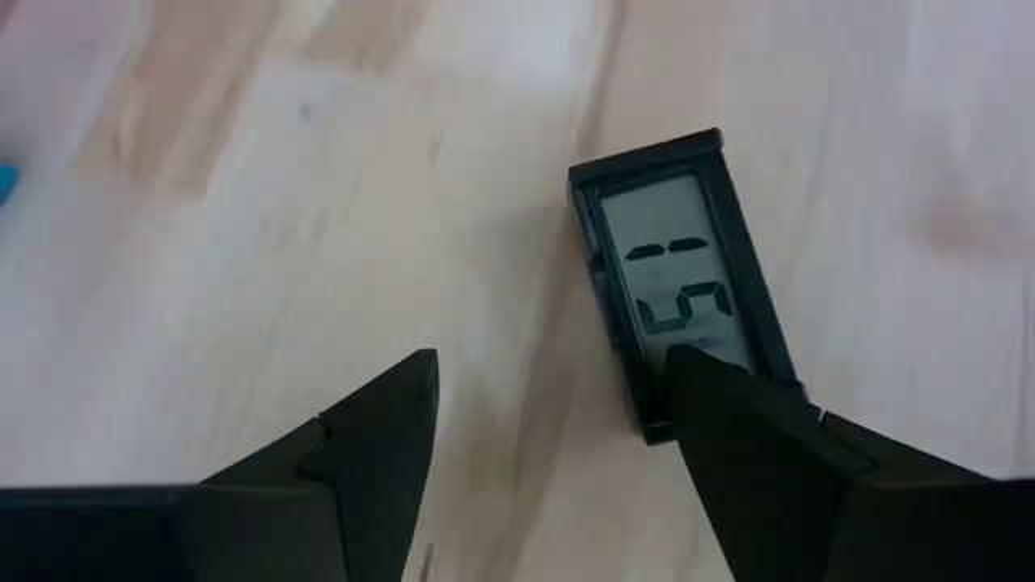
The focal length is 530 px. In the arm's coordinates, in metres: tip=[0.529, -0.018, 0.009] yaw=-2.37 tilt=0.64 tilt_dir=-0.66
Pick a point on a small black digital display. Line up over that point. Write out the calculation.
Small black digital display: at (683, 278)
Spot straight below the gripper: (568, 384)
Error right in the picture ≈ 0.023 m
Error up in the picture ≈ 0.019 m
Picture right, in the arm's axes = (cos(yaw), sin(yaw)) = (cos(-2.37), sin(-2.37)) = (-0.717, -0.697)
Picture up, in the arm's axes = (-sin(yaw), cos(yaw)) = (0.697, -0.717)
Move = error right · picture right + error up · picture up = 0.023 · (-0.717, -0.697) + 0.019 · (0.697, -0.717) = (-0.003, -0.030) m
Target = tip + move = (0.529, -0.018) + (-0.003, -0.030) = (0.526, -0.048) m
Distance to move = √((-0.003)² + (-0.030)²) = 0.030 m
Already lined up (within 0.02 m)? 0.030 ≥ 0.02, so no
